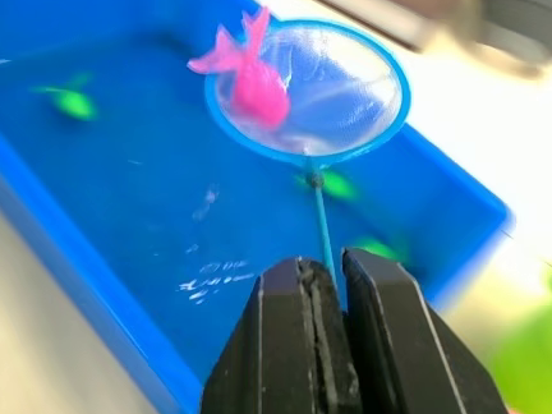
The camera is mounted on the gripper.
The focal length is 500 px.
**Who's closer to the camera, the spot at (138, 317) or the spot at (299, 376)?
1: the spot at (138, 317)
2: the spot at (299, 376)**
2: the spot at (299, 376)

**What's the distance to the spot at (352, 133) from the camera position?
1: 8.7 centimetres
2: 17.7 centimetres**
2: 17.7 centimetres

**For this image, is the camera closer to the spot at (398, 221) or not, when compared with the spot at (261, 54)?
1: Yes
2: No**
2: No

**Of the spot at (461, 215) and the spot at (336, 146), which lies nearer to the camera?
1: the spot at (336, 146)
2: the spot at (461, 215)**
1: the spot at (336, 146)

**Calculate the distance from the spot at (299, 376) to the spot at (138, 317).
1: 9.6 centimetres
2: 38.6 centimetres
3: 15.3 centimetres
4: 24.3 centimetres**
3: 15.3 centimetres

